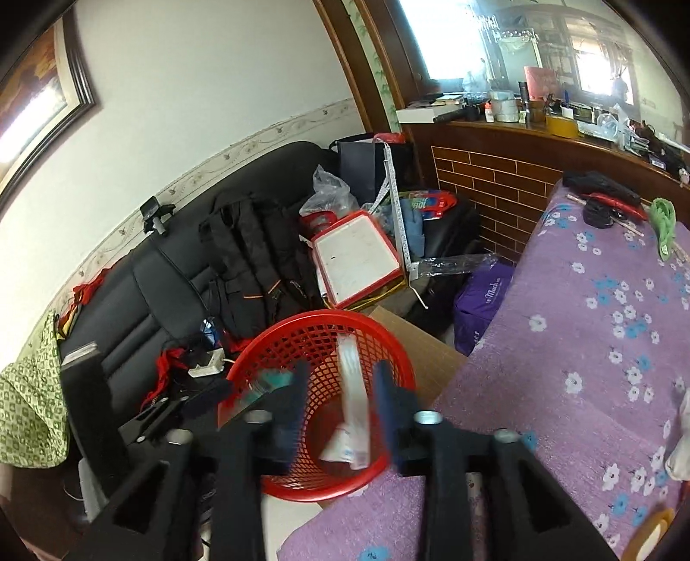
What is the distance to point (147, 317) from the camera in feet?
2.730

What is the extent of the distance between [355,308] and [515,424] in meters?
0.543

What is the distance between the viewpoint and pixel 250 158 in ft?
3.597

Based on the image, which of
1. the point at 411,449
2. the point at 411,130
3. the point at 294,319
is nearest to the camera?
the point at 411,449

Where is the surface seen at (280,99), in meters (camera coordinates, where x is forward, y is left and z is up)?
(1.042, 0.303, 1.005)

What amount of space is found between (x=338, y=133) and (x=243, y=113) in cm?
55.4

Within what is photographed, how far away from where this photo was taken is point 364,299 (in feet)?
2.325

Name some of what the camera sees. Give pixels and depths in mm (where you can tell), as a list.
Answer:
- cardboard box (423,350): 425 mm
- red mesh basket (328,319)
- blurred teal packet (272,380)
- long white wrapper (352,389)

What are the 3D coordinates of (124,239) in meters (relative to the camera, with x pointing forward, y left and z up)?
(0.870, 0.967, 0.263)

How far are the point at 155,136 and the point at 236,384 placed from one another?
1190 millimetres

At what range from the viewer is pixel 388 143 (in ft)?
2.938

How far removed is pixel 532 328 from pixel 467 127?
816 mm

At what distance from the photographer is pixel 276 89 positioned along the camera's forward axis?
39.38 inches

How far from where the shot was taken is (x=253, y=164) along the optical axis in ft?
3.385

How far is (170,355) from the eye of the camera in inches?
33.14

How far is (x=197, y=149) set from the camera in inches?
36.95

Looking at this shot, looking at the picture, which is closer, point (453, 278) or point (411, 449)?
point (411, 449)

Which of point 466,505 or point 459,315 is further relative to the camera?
point 459,315
